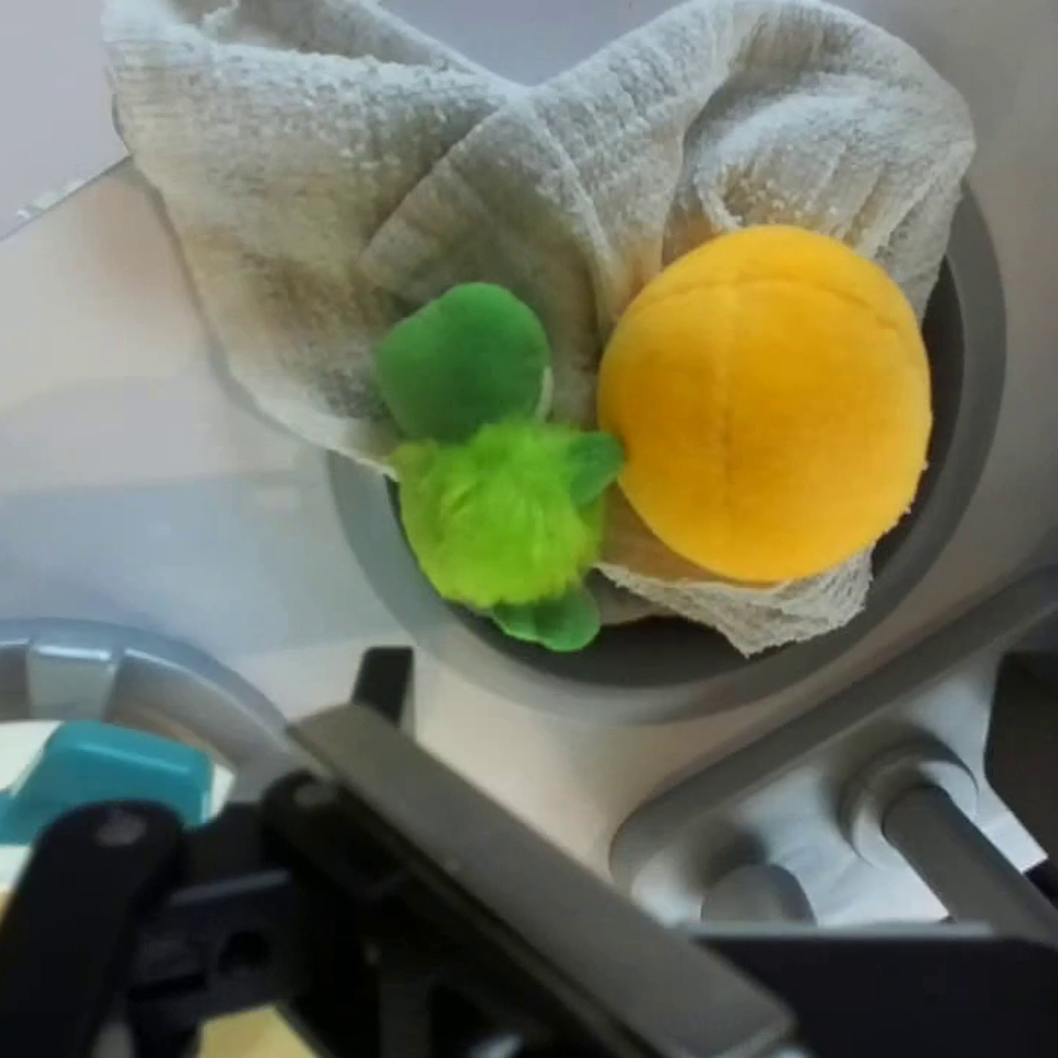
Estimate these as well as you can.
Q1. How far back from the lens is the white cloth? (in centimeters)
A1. Approx. 20.2 cm

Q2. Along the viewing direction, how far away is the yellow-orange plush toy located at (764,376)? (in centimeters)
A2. Approx. 17.6 cm

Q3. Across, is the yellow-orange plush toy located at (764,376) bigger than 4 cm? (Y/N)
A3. Y

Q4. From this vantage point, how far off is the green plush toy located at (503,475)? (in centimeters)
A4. Approx. 18.7 cm

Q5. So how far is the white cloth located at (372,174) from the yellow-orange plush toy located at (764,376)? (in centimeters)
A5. Approx. 8.3 cm

